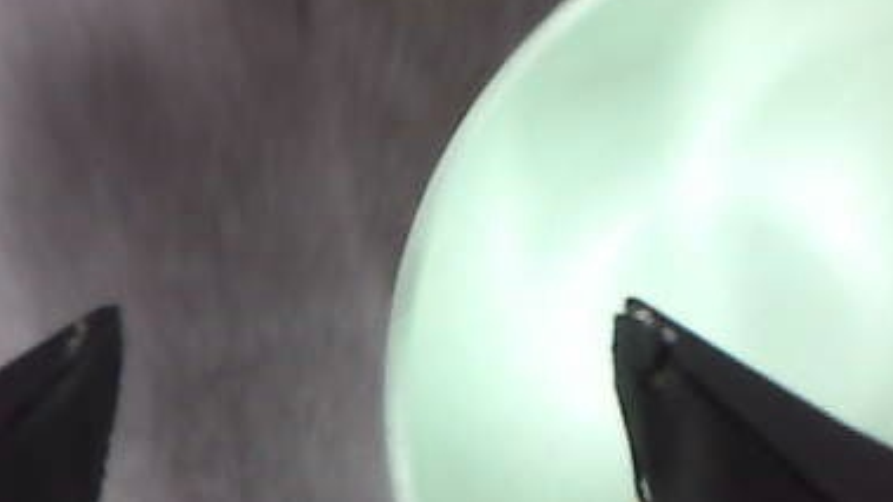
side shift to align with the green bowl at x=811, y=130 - Right 8.8 cm.
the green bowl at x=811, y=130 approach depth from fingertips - 8.6 cm.
